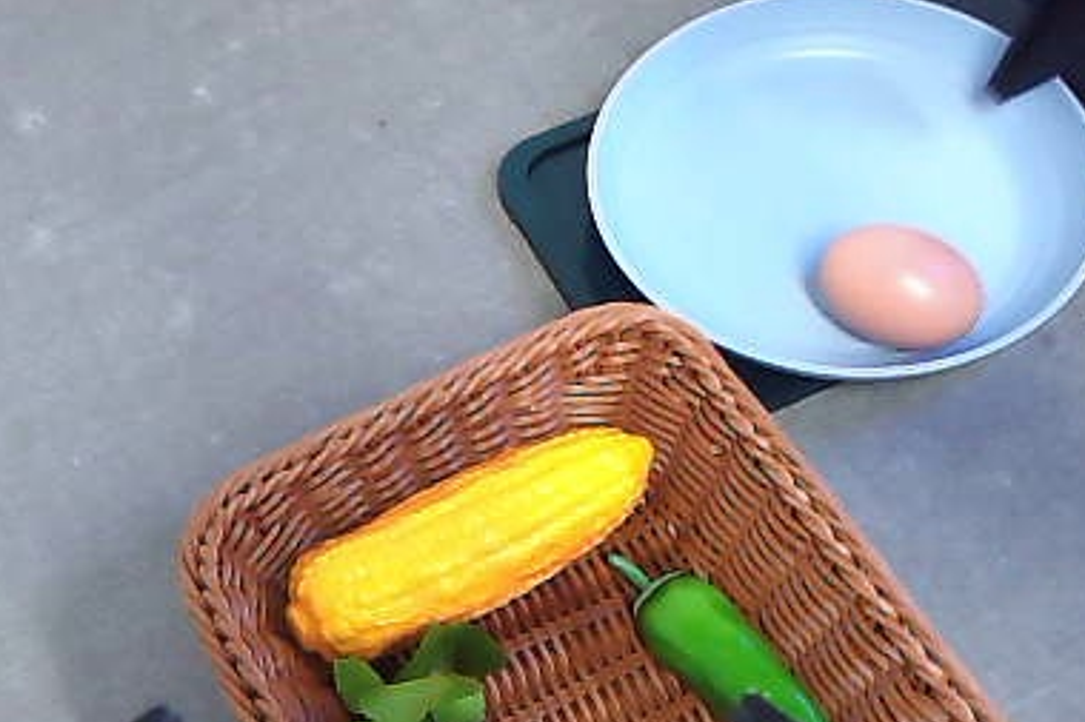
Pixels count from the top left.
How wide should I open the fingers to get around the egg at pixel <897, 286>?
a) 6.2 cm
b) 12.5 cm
a)
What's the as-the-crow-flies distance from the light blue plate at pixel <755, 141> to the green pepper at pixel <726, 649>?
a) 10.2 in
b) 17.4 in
a)
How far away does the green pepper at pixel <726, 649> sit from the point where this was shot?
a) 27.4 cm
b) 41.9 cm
b)
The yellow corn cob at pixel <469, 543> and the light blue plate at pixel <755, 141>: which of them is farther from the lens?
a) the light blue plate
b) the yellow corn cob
a)
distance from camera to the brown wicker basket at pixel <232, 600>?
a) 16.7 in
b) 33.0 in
a)
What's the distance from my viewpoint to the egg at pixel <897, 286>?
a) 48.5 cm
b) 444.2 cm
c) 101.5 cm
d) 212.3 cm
a)
